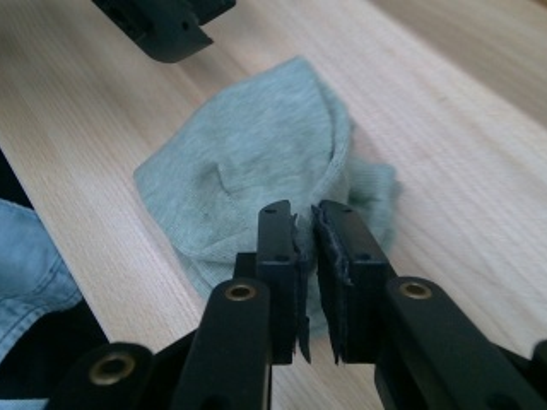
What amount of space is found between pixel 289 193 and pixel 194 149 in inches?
1.52

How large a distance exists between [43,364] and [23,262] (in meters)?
0.08

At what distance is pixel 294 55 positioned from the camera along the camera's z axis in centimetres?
16.6

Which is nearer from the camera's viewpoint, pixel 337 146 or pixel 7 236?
pixel 337 146

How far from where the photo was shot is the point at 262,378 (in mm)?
44

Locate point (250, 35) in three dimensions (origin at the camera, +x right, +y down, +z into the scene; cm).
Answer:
(-1.1, -8.0, 17.4)

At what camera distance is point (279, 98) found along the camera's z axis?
0.12 metres

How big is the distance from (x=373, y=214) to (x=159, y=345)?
91mm

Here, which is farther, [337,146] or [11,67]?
[11,67]

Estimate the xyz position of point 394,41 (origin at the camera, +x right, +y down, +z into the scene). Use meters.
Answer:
(0.052, -0.070, 0.159)

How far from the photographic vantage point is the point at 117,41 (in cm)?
18.8

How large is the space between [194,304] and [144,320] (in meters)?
0.02

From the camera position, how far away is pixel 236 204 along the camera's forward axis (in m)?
0.11

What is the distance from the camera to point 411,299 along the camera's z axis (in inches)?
2.34

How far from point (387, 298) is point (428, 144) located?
0.323ft

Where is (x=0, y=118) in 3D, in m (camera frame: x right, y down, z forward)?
(-0.138, -0.044, 0.186)

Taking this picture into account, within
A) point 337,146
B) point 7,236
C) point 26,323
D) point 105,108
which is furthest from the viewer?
point 7,236

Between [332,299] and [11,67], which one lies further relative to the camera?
[11,67]

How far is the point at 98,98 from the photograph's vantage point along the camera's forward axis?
0.586ft

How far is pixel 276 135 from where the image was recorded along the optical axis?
0.12 m

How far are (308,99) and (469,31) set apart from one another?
3.53 inches

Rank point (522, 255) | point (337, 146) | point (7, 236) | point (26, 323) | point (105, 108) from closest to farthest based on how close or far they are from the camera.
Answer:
point (337, 146) < point (522, 255) < point (105, 108) < point (26, 323) < point (7, 236)

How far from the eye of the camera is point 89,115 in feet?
0.58
